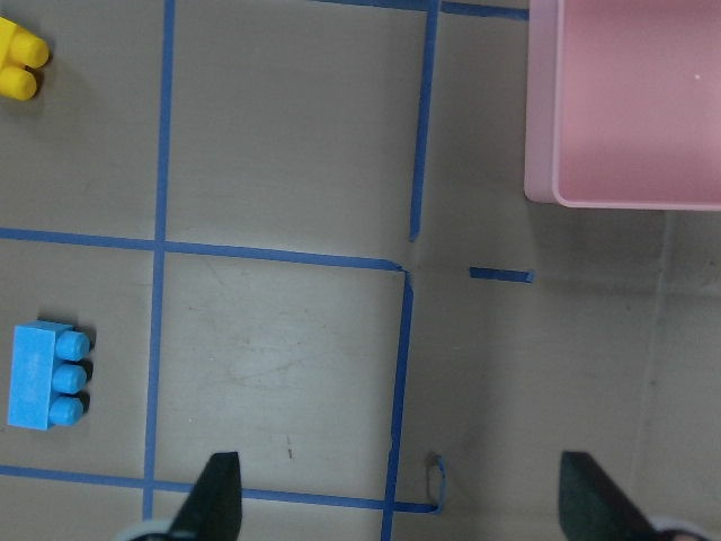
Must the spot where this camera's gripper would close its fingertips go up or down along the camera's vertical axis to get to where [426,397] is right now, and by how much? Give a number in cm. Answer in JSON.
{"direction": "down", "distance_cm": 6.4}

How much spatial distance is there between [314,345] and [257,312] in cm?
6.4

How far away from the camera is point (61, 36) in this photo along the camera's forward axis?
48.1 centimetres

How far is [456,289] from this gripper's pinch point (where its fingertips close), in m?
0.352

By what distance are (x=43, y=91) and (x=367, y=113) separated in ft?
0.996

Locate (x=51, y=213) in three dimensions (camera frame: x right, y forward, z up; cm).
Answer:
(-29.8, 49.8, 5.6)

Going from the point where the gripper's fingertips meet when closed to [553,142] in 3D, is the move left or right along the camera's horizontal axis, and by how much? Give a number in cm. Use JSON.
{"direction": "right", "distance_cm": 13.1}

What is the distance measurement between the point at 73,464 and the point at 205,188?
1.009 ft

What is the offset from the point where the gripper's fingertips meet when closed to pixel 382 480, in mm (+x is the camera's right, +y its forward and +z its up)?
(6, 359, -149)

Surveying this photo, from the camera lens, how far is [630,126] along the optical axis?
1.581 feet

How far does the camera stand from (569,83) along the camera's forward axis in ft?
1.570

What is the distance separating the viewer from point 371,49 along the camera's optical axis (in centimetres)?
48.0

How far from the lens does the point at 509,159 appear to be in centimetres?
48.9

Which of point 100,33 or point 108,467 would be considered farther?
point 108,467

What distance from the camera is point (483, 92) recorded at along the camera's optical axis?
483 millimetres

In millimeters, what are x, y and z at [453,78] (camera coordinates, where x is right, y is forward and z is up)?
(83, 482, 179)

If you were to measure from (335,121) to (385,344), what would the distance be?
217 mm

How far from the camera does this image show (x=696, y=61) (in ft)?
1.560

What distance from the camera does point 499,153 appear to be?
0.489 metres

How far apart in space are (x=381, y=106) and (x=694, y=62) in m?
0.289

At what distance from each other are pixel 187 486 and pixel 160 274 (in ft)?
0.701

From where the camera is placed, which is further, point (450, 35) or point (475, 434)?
point (475, 434)

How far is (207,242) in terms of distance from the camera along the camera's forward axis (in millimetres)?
499

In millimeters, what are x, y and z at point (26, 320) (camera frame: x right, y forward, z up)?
(-329, 509, -47)
